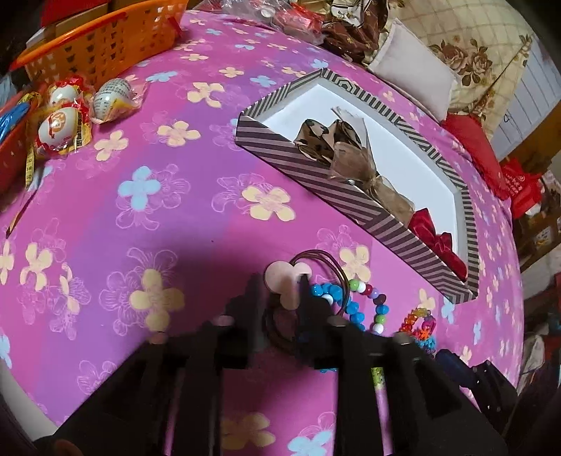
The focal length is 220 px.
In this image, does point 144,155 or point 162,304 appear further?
point 144,155

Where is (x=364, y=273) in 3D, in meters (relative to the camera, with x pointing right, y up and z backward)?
(0.077, -0.039, -0.177)

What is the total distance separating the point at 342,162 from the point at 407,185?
17.1 cm

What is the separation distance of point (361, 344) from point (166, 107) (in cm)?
27.0

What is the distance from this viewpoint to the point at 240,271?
0.486ft

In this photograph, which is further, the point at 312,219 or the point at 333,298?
the point at 312,219

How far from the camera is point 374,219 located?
0.18 meters

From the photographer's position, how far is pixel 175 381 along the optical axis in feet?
0.20

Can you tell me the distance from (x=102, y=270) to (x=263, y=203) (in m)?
0.14

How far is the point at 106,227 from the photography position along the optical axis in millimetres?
128

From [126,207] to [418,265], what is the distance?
273 millimetres

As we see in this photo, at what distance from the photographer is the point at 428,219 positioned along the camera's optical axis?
0.21m

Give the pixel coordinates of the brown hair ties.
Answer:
(279,277)

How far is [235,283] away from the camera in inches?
5.65

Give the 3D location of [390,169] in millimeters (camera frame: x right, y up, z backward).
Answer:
(152, 81, -255)

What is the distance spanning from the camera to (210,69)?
0.823 feet

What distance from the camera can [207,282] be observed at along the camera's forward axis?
0.14 m

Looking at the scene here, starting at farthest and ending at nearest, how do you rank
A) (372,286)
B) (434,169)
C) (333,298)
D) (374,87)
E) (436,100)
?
(436,100)
(374,87)
(434,169)
(372,286)
(333,298)

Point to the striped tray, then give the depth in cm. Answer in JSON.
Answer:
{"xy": [316, 168], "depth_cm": 17.0}
